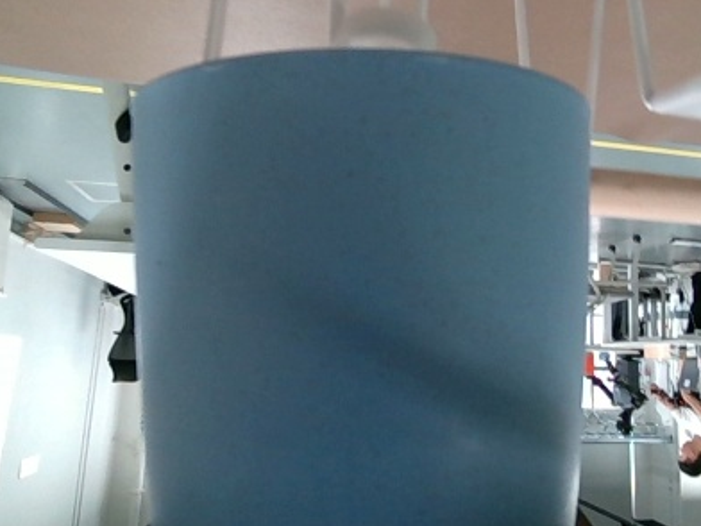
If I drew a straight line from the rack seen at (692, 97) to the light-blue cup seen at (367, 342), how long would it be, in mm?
Just about 113 millimeters.
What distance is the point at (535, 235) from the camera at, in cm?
Looks like 9.3 centimeters.
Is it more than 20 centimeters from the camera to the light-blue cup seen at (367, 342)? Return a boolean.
False
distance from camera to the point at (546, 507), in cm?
The camera is 10.1 centimeters from the point at (546, 507).
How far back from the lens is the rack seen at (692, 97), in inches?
It's about 6.0 inches away.
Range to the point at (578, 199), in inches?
Estimated at 4.0 inches.
